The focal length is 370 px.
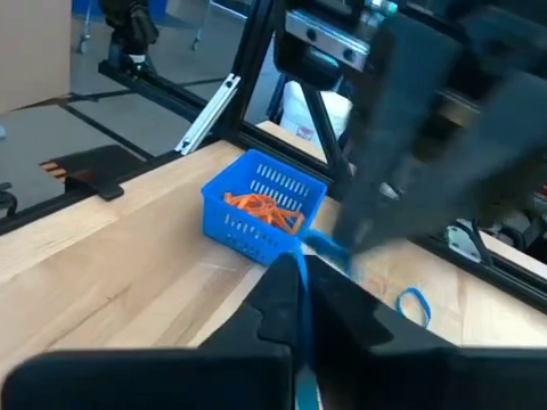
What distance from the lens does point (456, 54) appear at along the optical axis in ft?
0.407

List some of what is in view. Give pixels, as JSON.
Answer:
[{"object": "thin blue rubber band", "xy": [327, 246]}]

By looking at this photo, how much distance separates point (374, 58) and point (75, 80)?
8.806ft

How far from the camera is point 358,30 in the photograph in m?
0.160

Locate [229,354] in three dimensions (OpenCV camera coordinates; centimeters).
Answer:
(-0.4, 1.4, 3.5)

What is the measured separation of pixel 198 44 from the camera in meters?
3.783

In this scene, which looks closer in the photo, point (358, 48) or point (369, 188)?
point (369, 188)

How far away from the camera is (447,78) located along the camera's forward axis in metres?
0.123

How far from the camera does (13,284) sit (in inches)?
10.70

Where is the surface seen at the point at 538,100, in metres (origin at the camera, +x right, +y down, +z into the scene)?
(0.076, -0.030, 0.108)

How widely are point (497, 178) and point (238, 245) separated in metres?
0.295

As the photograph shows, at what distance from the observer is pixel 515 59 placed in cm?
12.5

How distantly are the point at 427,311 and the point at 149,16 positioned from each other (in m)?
0.636

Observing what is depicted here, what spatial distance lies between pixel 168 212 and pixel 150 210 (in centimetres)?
1.9

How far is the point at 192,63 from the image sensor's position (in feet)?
10.487

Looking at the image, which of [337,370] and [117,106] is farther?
[117,106]

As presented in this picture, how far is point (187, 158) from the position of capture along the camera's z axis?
53.0 cm

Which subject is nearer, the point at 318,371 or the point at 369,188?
the point at 318,371
